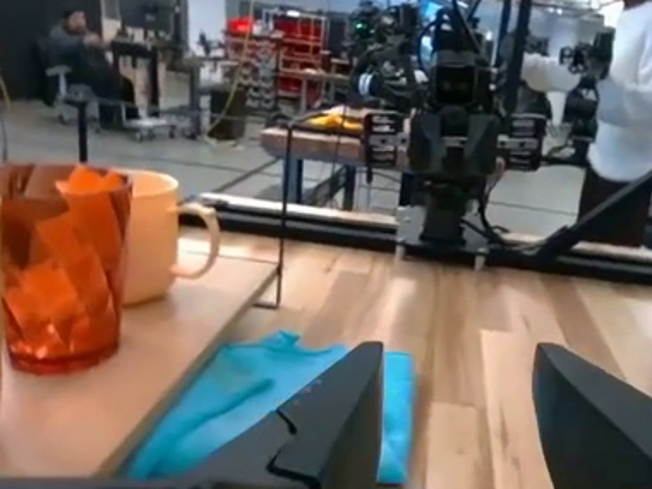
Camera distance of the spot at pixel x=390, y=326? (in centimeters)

The spot at pixel x=390, y=326 sits 54.6 cm from the camera.

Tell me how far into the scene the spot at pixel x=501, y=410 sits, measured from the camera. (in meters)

Relative to the camera, the spot at pixel x=501, y=410 sits at a depth of 0.414 m.

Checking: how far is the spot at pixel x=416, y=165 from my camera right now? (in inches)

The range from the camera to the spot at pixel x=416, y=165 is 24.0 in.

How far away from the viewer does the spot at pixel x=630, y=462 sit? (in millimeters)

The spot at pixel x=630, y=462 appears at a camera distance of 63 mm.

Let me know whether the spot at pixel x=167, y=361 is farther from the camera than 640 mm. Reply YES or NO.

NO

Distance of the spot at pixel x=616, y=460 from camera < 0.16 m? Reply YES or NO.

YES

